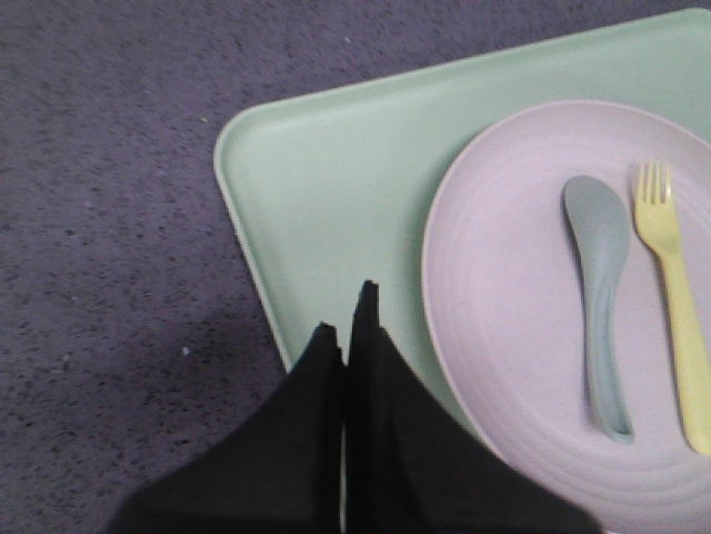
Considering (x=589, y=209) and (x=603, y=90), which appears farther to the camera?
(x=603, y=90)

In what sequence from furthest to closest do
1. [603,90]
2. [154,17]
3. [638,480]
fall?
[603,90], [154,17], [638,480]

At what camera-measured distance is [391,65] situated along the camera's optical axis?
1.075 feet

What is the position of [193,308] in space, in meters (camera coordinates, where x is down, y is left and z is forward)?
(0.031, 0.077, 0.258)

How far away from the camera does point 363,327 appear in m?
0.11

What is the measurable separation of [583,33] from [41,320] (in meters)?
0.35

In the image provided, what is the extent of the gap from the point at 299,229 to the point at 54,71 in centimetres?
15.2

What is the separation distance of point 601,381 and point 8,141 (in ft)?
1.03

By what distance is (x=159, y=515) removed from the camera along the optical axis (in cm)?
5.2

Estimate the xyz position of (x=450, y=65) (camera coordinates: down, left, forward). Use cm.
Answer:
(-10.4, -5.6, 32.3)

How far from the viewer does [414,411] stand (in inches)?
3.15

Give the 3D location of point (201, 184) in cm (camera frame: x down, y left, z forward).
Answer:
(-3.0, 7.9, 28.0)

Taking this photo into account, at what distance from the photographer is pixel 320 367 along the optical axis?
0.315 ft

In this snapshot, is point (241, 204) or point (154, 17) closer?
point (241, 204)

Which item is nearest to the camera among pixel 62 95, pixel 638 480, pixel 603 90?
pixel 638 480

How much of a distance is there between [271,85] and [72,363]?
0.17 m

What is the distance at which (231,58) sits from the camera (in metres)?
0.31

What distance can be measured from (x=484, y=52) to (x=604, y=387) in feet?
0.69

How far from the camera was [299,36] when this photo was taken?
12.72 inches

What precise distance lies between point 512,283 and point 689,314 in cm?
9.9

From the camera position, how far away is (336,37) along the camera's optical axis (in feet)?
1.07

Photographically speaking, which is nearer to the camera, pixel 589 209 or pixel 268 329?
pixel 268 329

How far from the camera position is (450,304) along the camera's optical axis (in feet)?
0.88
